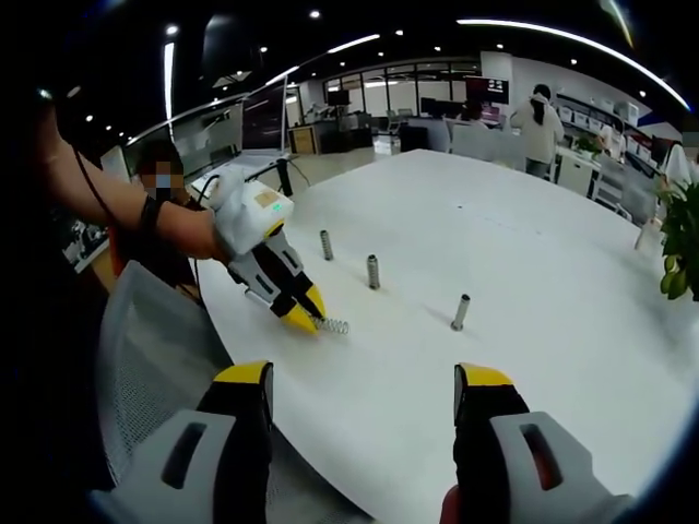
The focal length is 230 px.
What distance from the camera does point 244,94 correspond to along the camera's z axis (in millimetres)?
4290

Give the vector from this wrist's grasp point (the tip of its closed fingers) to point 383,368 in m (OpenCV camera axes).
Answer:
(0.026, 0.057, 0.126)

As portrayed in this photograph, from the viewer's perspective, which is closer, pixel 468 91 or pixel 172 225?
pixel 172 225

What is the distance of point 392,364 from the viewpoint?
0.254 metres

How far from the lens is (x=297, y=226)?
0.545 meters

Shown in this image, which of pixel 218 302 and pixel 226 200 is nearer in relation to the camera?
pixel 226 200

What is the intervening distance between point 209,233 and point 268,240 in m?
0.071

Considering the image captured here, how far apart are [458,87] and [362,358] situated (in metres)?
6.394

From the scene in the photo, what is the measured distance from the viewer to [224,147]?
15.372ft

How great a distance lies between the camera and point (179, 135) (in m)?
3.778

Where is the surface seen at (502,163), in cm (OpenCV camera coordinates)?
(82.2, -59.1, 103.5)

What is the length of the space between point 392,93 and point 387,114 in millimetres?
677

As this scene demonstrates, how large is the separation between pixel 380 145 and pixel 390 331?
5.506 m

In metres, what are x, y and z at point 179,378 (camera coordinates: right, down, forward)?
(-0.234, 0.146, 0.209)

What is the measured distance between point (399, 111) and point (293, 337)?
6358 millimetres

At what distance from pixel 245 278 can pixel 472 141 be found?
134.4cm

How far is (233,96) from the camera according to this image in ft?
13.604

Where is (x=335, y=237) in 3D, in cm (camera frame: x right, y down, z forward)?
(-4.8, -6.2, 48.4)

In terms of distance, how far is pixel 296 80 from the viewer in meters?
4.633

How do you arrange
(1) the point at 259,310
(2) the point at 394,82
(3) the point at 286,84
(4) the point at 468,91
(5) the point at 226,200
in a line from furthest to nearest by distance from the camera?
(2) the point at 394,82 → (4) the point at 468,91 → (3) the point at 286,84 → (1) the point at 259,310 → (5) the point at 226,200

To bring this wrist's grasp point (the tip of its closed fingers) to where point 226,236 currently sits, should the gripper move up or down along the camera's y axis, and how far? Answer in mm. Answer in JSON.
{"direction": "up", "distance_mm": 91}

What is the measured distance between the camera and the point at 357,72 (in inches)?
178.15

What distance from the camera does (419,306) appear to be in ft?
1.039

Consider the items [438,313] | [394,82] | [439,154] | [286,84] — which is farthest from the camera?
[394,82]

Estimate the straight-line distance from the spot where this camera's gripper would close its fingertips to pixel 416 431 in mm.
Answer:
134

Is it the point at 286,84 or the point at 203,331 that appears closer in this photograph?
the point at 203,331

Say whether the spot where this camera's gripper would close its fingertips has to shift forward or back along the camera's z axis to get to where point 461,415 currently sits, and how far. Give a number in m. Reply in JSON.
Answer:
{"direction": "back", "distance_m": 0.053}
